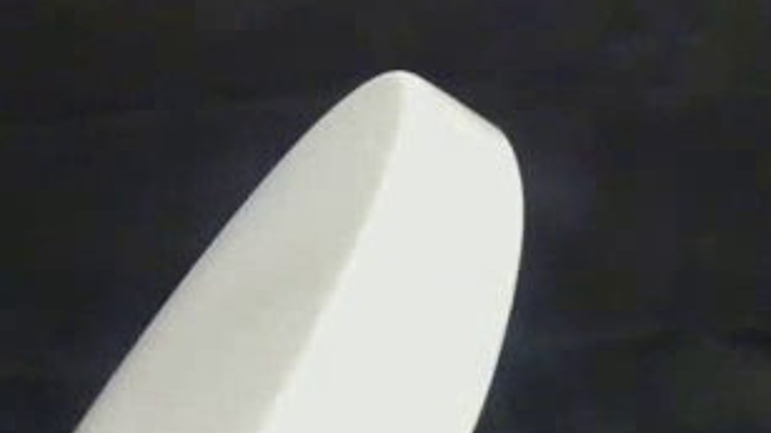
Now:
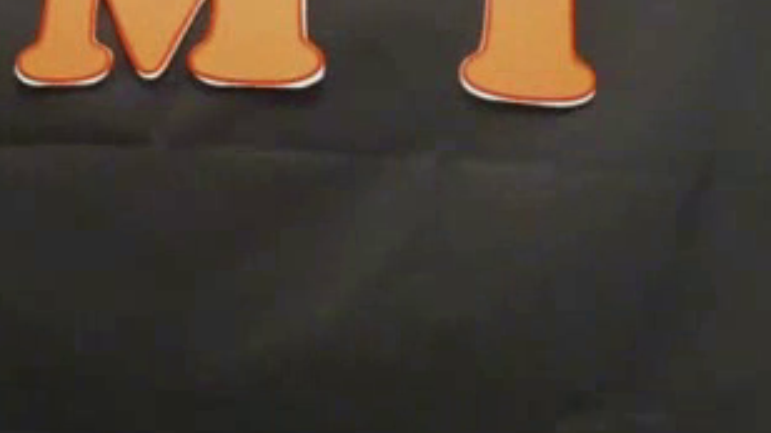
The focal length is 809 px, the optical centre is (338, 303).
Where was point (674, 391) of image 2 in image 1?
[716, 29]
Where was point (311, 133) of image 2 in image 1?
out of view
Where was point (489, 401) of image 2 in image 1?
[537, 37]
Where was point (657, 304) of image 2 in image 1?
out of view
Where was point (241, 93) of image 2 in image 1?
out of view
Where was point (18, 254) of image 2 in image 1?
out of view
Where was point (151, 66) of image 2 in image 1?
out of view
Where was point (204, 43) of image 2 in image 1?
out of view
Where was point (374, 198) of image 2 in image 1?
out of view
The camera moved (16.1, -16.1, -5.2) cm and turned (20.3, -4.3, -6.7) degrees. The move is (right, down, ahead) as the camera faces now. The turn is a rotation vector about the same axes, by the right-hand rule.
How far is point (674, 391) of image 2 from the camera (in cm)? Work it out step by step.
Match in image 1: (716, 29)
Lens distortion: too large to triangulate
Estimated depth ≈ 109.1 cm
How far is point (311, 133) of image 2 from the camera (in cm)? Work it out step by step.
Match in image 1: out of view, so can't triangulate
Estimated depth ≈ 108.9 cm
